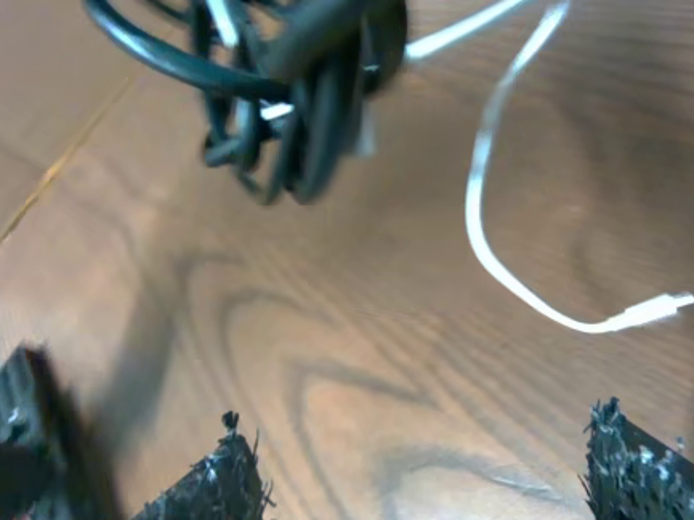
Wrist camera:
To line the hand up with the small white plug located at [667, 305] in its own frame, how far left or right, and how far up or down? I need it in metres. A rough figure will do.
Move the gripper 0.11 m to the right and 0.03 m down.
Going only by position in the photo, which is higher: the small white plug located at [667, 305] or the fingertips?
The small white plug located at [667, 305] is higher in the photo.
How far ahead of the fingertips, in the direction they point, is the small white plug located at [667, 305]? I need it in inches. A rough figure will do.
Approx. 5 in.
